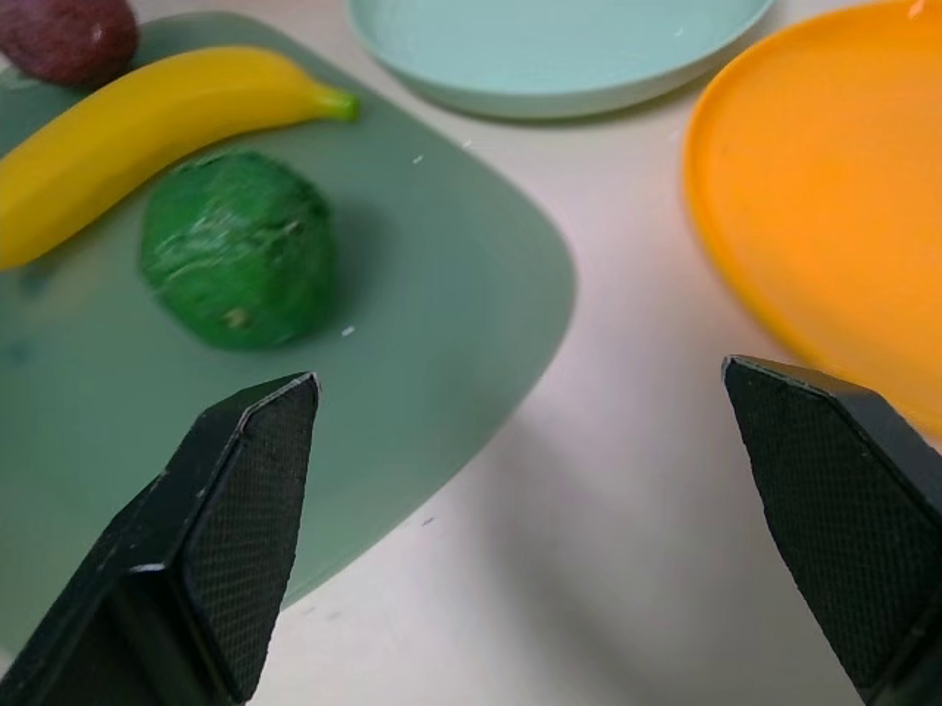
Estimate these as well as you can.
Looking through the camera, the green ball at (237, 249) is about 6 in away.
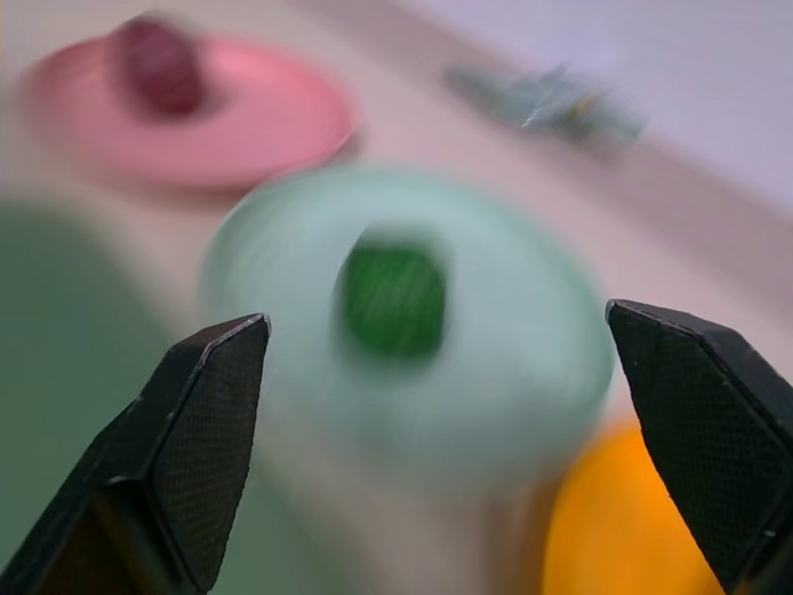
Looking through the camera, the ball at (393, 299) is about 8 in away.
